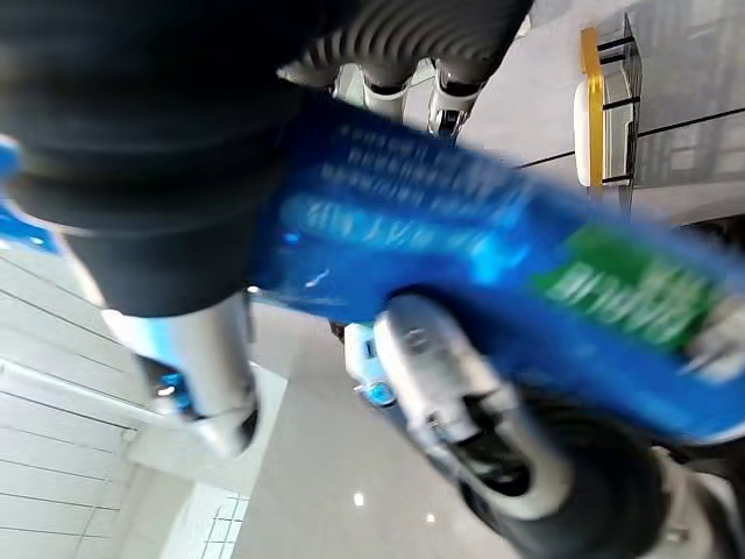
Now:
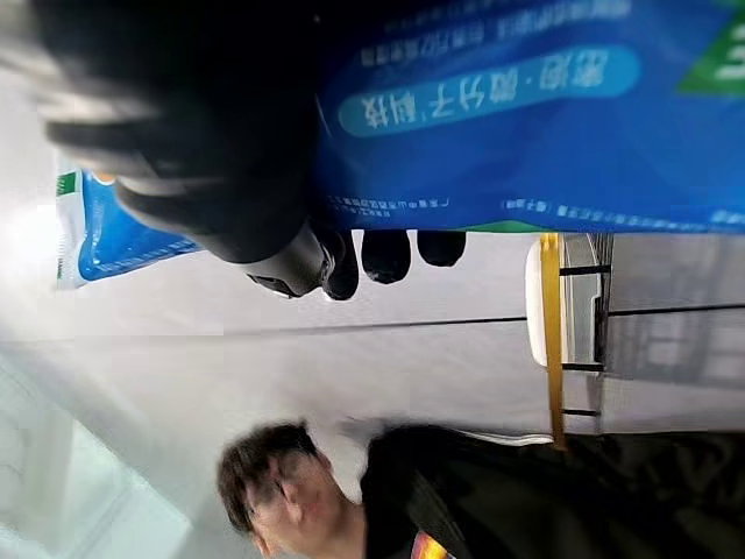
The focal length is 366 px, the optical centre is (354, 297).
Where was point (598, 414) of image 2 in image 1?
[628, 219]
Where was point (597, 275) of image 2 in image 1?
[630, 105]
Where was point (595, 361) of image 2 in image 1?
[626, 173]
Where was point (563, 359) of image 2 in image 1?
[603, 177]
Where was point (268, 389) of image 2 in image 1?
hidden
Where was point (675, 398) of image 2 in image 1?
[691, 195]
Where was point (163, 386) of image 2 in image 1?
hidden
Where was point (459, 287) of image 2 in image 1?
[511, 137]
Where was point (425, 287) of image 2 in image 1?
[479, 144]
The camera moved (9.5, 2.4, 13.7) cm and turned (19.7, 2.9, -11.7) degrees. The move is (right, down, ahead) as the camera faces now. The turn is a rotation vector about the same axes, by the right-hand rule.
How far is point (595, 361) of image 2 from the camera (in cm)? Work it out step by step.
In image 1: (626, 173)
Lens distortion: small
Corrected for the turn = (626, 173) rotated by (-19.7, -2.9, 11.7) degrees = (597, 356)
Disparity in y = 356 - 361 = -5 px, too small to triangulate
Estimated depth: about 35.1 cm
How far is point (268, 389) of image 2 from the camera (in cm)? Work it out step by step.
In image 1: hidden, so can't triangulate
Estimated depth: about 74.9 cm
